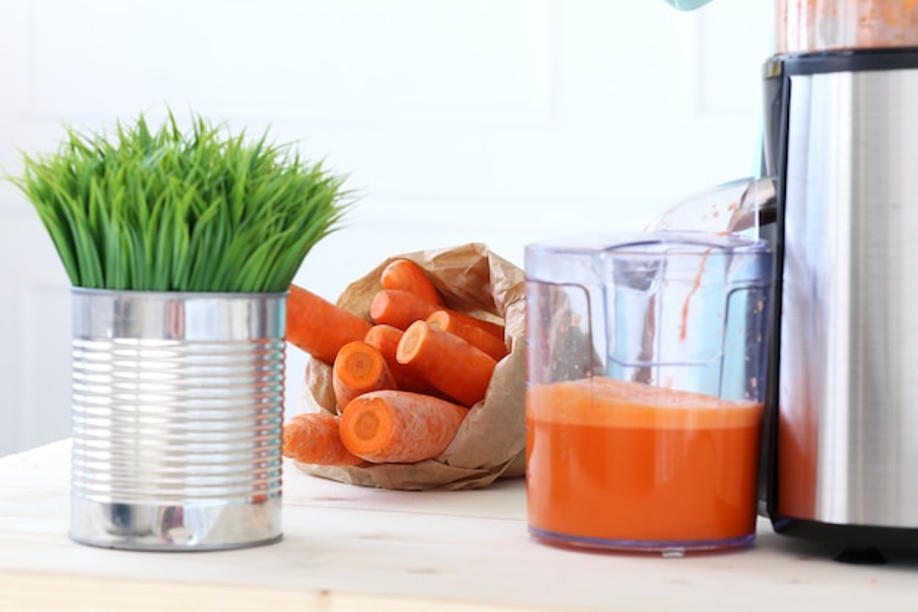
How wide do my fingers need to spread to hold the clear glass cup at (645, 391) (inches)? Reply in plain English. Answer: From the image, the width of the clear glass cup at (645, 391) is estimated at 4.2 inches.
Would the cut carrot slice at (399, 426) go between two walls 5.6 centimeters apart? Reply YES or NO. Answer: YES.
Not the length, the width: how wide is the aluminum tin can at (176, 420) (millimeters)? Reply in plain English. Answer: The physical width of the aluminum tin can at (176, 420) comes out to 92 millimeters.
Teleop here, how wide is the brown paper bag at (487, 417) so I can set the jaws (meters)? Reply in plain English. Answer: Side to side, the width of the brown paper bag at (487, 417) is about 0.140 meters.
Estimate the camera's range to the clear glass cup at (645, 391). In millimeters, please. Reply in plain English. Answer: The camera sees the clear glass cup at (645, 391) at a depth of 988 millimeters.
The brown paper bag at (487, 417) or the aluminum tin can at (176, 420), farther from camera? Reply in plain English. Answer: Of the brown paper bag at (487, 417) and the aluminum tin can at (176, 420), the more remote from the camera is the brown paper bag.
